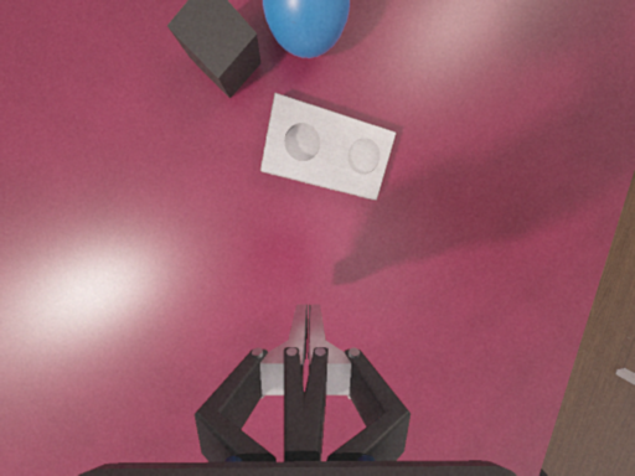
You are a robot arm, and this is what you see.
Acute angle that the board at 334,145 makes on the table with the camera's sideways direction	14°
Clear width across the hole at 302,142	22 mm
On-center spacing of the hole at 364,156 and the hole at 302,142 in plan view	40 mm
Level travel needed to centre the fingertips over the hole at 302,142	106 mm
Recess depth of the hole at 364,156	3 mm
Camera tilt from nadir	17°
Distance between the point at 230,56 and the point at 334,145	68 mm
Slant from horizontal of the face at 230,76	89°
